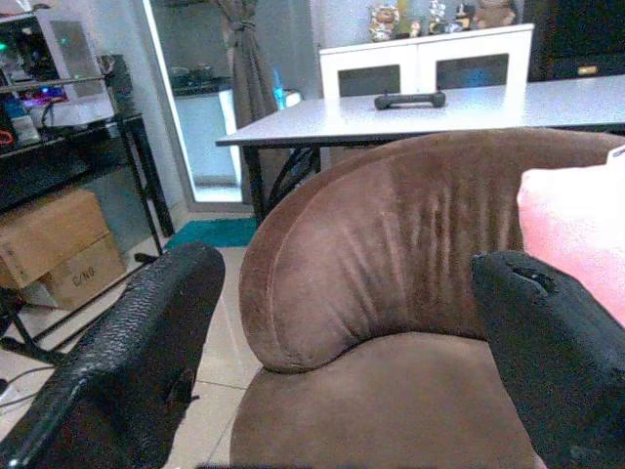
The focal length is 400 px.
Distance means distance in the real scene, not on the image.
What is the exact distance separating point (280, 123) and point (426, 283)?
2.095 ft

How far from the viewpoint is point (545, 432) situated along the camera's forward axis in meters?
0.07

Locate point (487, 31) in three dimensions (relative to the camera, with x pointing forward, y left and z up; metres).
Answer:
(1.255, -0.543, 0.645)

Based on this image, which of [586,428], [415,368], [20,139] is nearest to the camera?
[586,428]

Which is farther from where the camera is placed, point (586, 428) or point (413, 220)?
point (413, 220)

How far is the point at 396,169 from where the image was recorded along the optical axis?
0.76 m

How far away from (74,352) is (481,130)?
82.4 centimetres

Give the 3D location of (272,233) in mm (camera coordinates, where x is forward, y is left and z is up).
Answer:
(704, 78, 3)

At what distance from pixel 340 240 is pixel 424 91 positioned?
909mm

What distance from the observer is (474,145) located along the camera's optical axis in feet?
2.42

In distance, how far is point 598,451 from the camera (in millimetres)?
62

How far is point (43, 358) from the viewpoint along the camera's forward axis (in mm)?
1370

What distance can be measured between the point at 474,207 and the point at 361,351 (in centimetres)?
33.7

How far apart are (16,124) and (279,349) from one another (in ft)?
4.72

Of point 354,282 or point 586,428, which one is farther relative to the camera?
point 354,282

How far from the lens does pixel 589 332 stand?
65 millimetres

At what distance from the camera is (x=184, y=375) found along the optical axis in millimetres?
76

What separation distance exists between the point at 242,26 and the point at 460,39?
3.187ft

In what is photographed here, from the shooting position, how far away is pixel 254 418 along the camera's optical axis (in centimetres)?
64.5

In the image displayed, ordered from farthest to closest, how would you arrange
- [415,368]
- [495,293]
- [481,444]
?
[415,368]
[481,444]
[495,293]

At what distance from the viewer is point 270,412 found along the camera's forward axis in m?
0.64

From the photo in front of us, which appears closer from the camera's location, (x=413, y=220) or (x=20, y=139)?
(x=413, y=220)

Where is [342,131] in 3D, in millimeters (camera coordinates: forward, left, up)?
(942, -60, 244)
